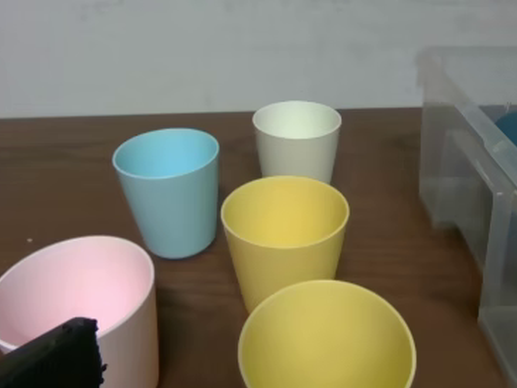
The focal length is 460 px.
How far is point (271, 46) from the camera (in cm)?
55.9
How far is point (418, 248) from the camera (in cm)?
37.8
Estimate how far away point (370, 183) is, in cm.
46.0
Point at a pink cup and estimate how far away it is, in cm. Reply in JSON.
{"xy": [85, 276], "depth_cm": 25.9}
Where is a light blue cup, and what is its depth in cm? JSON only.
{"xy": [163, 160], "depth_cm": 36.3}
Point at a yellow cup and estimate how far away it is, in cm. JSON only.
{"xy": [283, 213], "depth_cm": 31.8}
